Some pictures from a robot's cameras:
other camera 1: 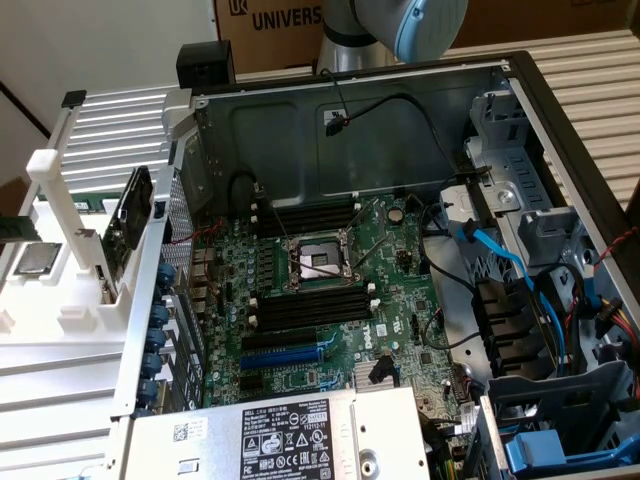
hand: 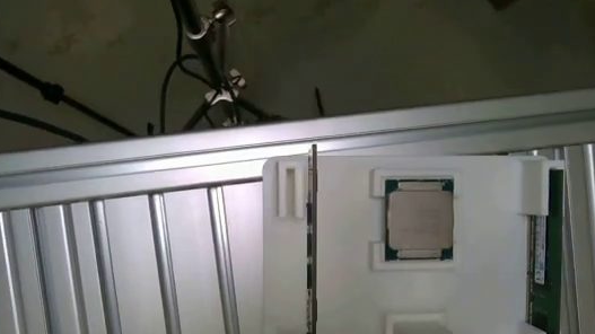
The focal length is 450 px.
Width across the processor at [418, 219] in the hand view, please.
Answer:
4.4 cm or so.
